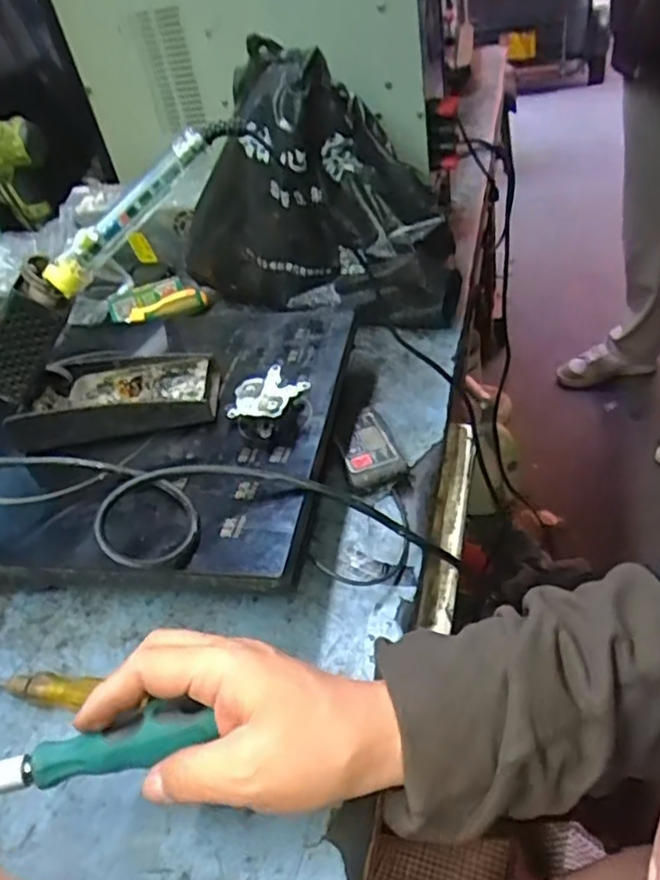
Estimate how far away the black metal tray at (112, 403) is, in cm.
54.1
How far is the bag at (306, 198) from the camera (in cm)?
67.8
